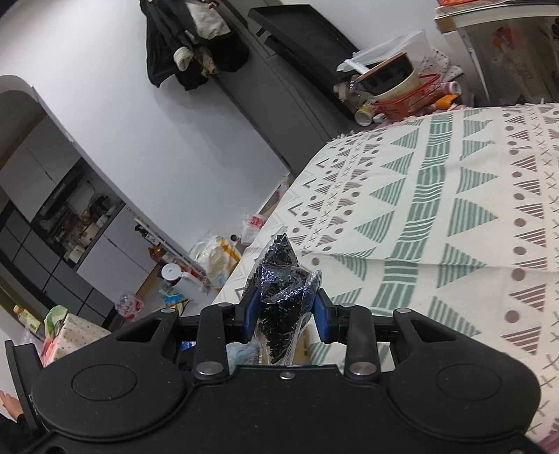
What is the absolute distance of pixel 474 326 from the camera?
0.685ft

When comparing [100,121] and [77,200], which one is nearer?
[100,121]

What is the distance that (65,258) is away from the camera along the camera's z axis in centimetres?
190.6

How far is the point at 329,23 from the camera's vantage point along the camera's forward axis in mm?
805

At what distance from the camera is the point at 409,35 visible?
533 millimetres

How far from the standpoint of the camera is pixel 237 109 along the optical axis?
5.167 feet

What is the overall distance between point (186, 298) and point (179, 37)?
4.827 ft

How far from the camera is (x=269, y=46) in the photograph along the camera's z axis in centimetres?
72.7

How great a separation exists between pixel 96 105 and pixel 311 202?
1304 mm

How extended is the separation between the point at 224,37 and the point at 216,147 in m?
0.677

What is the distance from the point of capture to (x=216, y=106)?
1475 millimetres

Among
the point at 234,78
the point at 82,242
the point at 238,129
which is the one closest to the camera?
the point at 234,78

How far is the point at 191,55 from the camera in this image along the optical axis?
100.3 centimetres

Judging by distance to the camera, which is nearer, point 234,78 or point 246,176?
point 234,78

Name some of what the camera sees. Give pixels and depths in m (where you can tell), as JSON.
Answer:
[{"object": "box", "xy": [302, 344]}, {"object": "bedspread", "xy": [437, 210], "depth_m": 0.345}]

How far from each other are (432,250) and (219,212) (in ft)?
4.473

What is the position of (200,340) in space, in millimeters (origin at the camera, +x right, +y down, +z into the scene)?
(-25, 32, 69)

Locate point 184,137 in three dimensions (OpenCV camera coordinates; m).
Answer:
(-0.595, -0.538, 1.366)
